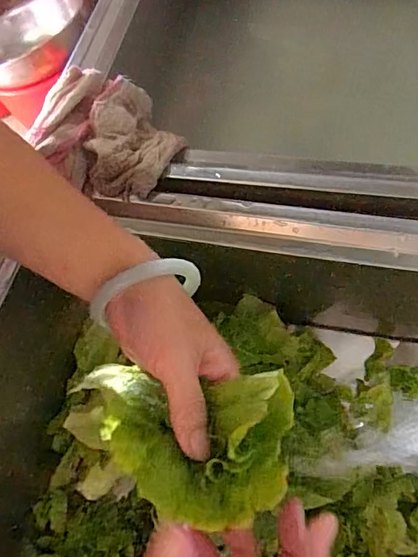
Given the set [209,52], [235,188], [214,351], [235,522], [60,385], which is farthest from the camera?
[209,52]

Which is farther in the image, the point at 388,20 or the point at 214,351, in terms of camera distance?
the point at 388,20

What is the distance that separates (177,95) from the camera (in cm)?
108.1

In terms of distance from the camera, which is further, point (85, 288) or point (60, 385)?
point (60, 385)

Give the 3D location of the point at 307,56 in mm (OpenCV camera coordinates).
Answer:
(199, -451, 864)

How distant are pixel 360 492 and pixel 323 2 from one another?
722 mm

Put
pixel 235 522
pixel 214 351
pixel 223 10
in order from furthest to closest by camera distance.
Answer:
pixel 223 10 > pixel 214 351 > pixel 235 522

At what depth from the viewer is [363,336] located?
0.526 meters

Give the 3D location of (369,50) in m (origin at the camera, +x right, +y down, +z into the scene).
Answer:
(0.304, -0.435, 0.798)

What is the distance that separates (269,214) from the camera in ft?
1.251

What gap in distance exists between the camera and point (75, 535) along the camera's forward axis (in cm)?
50.3

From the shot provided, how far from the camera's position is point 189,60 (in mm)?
981

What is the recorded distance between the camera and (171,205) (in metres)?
0.401

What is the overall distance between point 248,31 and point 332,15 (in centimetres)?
17.7

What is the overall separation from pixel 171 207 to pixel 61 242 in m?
0.103

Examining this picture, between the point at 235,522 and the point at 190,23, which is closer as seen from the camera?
the point at 235,522

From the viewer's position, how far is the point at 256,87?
990mm

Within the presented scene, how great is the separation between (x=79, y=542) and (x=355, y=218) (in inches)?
15.70

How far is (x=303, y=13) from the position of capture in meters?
0.759

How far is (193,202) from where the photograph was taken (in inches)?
15.63

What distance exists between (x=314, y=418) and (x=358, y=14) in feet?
2.157

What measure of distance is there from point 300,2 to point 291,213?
1.849 ft

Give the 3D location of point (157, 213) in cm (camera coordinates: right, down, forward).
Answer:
(-4.2, -5.9, 40.6)
